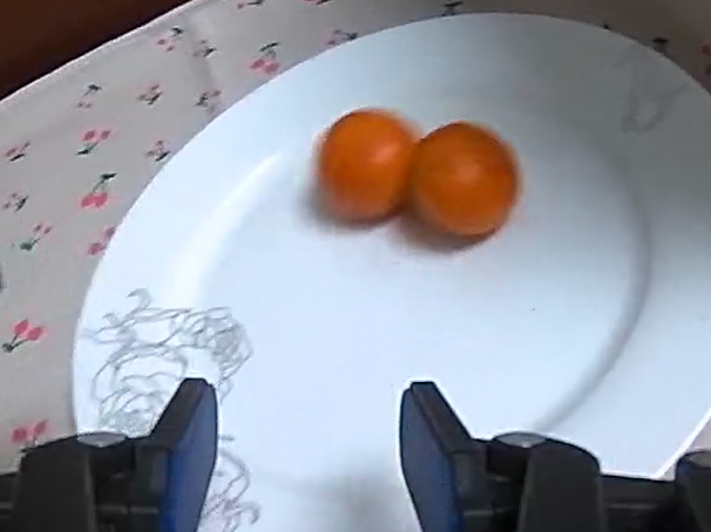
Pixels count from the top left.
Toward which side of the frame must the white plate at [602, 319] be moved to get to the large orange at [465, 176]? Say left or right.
left
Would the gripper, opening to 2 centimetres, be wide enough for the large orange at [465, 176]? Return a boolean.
false
